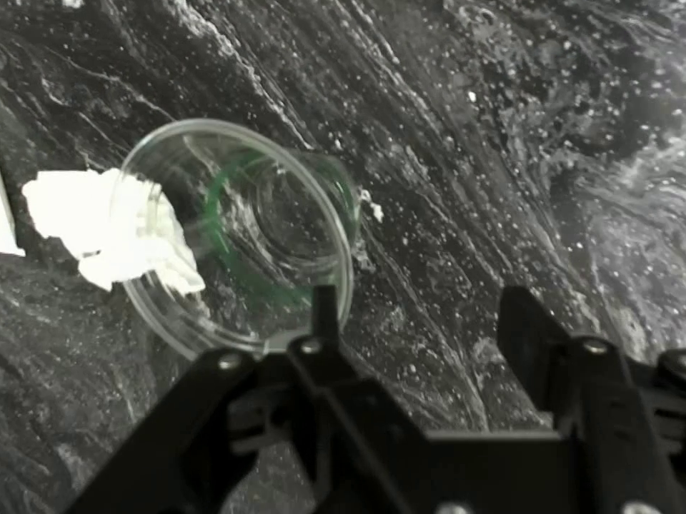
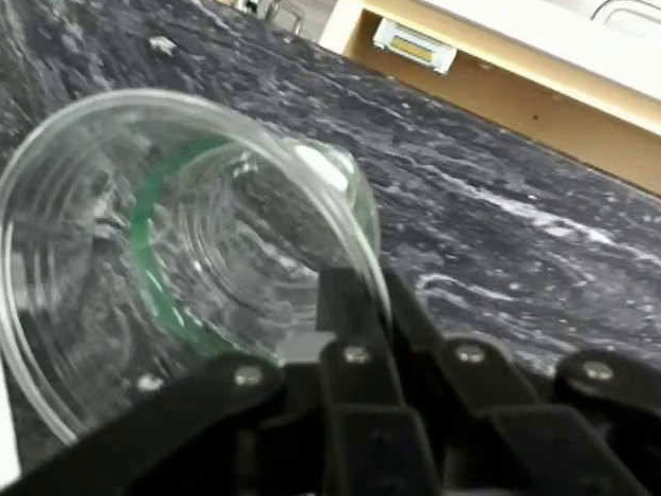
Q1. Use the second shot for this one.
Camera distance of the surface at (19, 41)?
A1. Approximately 13.6 inches.

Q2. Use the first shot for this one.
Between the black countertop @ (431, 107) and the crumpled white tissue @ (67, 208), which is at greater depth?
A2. the crumpled white tissue

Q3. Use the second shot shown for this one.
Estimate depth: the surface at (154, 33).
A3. Roughly 13.3 inches from the viewpoint.

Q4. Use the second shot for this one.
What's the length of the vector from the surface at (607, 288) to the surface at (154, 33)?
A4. About 8.6 inches, straight-line.

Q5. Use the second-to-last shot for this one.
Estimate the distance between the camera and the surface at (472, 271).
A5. 9.1 inches or so.

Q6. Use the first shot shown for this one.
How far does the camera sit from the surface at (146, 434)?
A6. It's roughly 3.6 inches from the lens.

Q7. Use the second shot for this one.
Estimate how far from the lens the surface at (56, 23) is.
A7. It's about 13.5 inches away.

